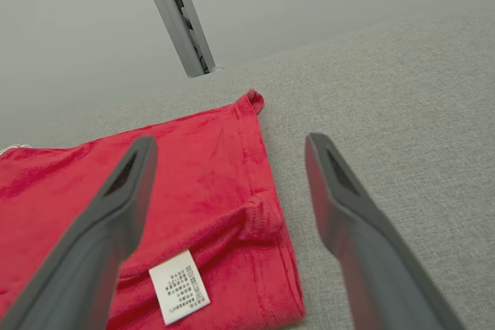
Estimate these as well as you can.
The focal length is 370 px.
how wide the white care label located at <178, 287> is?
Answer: 2.4 cm or so.
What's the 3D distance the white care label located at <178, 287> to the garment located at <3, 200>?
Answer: approx 23.1 cm
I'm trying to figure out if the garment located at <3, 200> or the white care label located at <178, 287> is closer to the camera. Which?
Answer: That would be the white care label.
